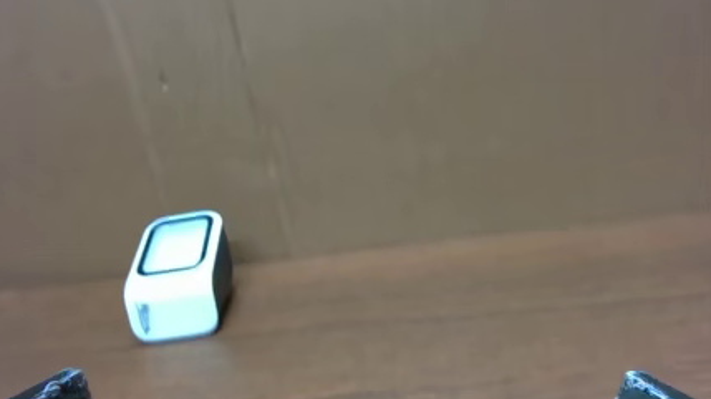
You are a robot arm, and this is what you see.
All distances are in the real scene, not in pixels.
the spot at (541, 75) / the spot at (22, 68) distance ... 59.8 cm
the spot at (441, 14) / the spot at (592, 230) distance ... 28.9 cm
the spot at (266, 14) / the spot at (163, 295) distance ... 31.3 cm
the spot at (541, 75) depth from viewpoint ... 57.2 cm
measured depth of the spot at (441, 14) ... 56.1 cm
